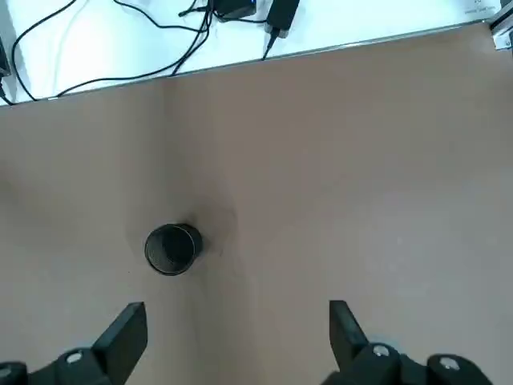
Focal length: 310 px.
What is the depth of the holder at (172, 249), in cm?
56.6
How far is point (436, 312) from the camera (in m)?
0.630
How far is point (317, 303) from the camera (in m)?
0.630
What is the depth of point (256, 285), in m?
0.632
